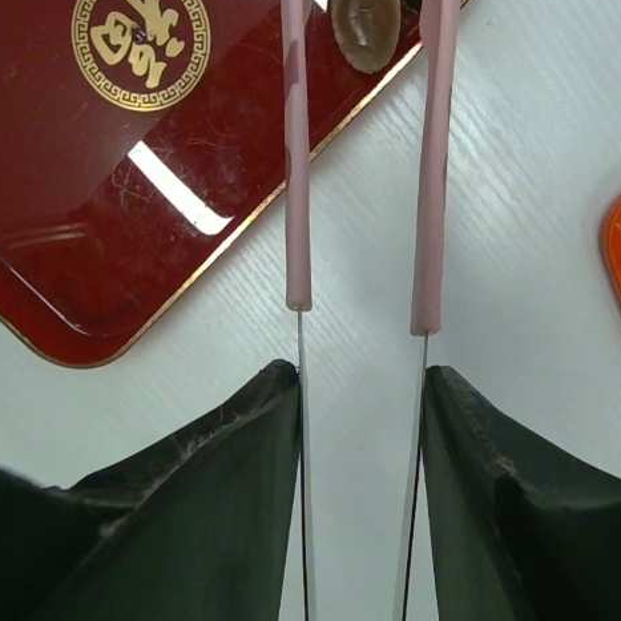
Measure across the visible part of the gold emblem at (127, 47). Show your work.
Actual size ≈ 5.4 cm
Edges: (73, 47), (209, 47)
Size in the image = 209 − 73 = 136 px
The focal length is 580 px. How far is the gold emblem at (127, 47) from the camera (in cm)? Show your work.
Depth = focal length × actual size / size in the image = 580 × 5.4 / 136 = 23.0 cm
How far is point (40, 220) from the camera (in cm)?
23.8
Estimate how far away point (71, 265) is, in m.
0.242
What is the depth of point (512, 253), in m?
0.230
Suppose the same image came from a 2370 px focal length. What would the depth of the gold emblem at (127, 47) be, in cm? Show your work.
Depth = focal length × actual size / size in the image = 2370 × 5.4 / 136 = 94.1 cm
